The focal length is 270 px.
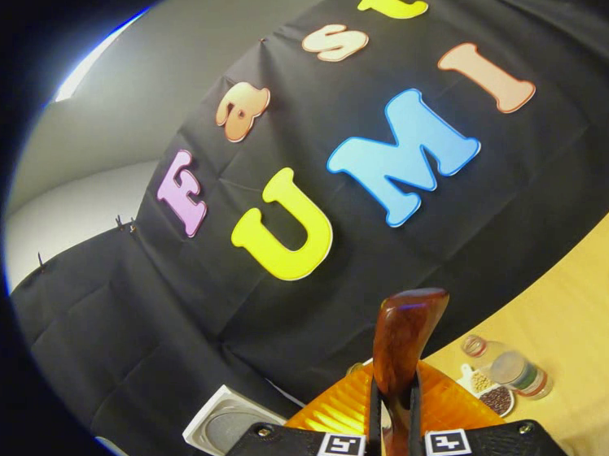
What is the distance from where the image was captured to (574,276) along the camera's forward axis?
0.323 meters

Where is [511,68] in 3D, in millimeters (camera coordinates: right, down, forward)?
(518, -565, 443)

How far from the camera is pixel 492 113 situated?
0.514m

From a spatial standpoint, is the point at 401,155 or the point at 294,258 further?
the point at 294,258

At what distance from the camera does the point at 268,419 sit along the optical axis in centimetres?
43.0

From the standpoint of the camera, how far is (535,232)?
0.507 metres

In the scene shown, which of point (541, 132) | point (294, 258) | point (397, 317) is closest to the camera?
point (397, 317)

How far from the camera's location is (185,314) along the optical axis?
0.996 m

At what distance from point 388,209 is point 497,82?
0.547 meters

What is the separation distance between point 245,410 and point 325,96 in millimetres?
957

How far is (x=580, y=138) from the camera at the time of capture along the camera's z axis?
0.377 metres

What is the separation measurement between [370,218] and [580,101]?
78.5 cm

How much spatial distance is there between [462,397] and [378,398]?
3.7 centimetres

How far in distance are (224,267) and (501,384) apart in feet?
2.994

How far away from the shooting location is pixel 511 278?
55.8 centimetres

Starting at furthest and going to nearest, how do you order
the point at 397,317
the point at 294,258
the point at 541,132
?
the point at 294,258 → the point at 541,132 → the point at 397,317

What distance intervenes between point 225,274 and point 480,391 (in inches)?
34.87

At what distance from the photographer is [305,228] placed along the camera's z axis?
810mm

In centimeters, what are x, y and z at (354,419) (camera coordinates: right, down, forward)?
(1.1, 8.1, 7.2)

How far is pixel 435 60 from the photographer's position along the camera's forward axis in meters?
0.560

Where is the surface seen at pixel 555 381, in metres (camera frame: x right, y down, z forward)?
(0.375, 0.285, 0.198)

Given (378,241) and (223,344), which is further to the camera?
(223,344)

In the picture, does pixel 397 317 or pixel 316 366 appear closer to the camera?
pixel 397 317
